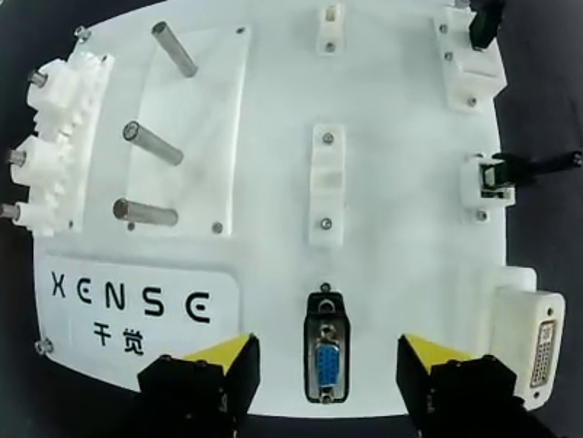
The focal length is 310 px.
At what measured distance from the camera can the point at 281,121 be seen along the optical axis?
14.8cm

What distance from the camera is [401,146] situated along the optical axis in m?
0.141

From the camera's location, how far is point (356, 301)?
138mm

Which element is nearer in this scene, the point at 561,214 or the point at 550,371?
the point at 550,371

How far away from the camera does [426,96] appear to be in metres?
0.142

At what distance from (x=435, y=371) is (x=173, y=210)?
0.423 ft

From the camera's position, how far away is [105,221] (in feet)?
0.504

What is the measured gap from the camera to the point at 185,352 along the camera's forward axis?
14.3cm

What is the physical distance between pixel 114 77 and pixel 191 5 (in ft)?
0.227

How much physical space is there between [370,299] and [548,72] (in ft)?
0.665

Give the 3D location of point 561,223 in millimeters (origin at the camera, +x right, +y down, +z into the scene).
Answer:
(163, 1, 134)

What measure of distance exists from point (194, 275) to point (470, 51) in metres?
0.180

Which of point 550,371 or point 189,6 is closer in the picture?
point 550,371

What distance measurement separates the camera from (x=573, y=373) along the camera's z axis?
0.404 feet

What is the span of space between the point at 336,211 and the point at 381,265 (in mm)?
33

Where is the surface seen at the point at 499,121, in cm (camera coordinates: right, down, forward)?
(11.9, -5.9, 14.4)

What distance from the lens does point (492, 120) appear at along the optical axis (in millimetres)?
136

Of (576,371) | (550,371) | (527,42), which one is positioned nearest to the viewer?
(550,371)

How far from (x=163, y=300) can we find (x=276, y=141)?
98mm

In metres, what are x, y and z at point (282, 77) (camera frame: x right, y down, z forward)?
(-0.007, -0.074, 0.151)

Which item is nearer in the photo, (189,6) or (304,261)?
(304,261)

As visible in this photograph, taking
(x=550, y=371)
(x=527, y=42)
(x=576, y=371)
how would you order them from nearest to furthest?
(x=550, y=371) < (x=576, y=371) < (x=527, y=42)

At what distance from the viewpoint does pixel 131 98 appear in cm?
16.0
